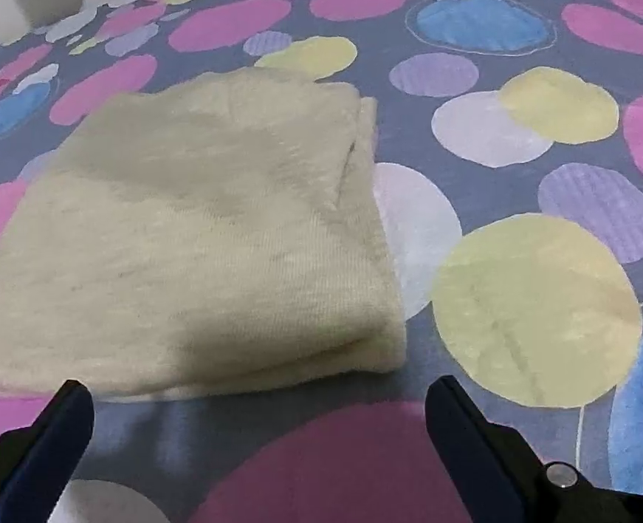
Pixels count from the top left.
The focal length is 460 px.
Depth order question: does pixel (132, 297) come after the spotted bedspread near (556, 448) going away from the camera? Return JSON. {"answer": true}
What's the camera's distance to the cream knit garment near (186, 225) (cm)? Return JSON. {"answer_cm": 18.0}
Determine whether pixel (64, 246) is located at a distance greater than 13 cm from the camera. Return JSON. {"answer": true}
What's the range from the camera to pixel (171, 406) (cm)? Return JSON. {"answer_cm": 16.1}
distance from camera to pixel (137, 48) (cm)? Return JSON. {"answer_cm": 43.0}
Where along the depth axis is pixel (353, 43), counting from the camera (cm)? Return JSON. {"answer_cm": 35.0}
